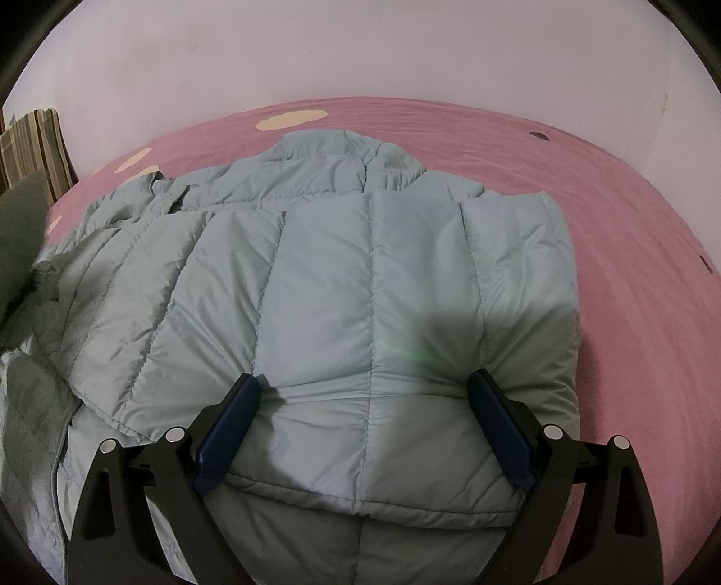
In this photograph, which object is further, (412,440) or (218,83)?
(218,83)

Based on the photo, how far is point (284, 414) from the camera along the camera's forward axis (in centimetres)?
8.8

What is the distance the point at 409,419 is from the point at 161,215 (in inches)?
8.54

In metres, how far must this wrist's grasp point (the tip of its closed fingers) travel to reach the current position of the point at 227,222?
0.11

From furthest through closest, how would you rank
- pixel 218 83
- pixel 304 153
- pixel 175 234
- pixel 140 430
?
pixel 218 83
pixel 304 153
pixel 175 234
pixel 140 430

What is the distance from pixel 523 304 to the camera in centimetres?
9.7

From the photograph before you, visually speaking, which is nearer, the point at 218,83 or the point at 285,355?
the point at 285,355

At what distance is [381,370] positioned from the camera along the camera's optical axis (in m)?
0.09

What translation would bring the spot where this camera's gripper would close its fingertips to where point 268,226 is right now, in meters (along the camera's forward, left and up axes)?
(0.009, 0.049, 0.077)

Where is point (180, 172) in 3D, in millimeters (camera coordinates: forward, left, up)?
(240, 201, 147)

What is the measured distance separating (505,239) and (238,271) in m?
0.12

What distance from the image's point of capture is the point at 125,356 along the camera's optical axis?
0.09m

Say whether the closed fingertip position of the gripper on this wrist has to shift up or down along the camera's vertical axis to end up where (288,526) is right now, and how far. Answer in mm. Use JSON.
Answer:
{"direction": "down", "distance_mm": 33}

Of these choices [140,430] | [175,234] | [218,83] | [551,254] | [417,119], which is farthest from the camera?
[218,83]

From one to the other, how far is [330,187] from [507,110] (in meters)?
0.43

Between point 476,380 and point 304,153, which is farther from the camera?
point 304,153

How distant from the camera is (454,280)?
107 mm

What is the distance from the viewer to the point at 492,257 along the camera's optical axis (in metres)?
0.11

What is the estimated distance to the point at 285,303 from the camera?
0.11 metres

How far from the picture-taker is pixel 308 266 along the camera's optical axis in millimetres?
119

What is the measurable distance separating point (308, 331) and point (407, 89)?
47.8 cm

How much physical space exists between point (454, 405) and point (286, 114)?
1.382ft

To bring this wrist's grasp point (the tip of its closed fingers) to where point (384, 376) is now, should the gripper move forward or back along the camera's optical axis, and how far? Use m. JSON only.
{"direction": "back", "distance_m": 0.038}

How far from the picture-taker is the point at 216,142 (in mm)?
292

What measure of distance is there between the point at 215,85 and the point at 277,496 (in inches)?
25.27

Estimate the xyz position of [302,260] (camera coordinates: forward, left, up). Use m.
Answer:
(0.121, 0.025, 0.018)

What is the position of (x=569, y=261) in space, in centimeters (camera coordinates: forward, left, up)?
(10.1, -9.7, 1.9)
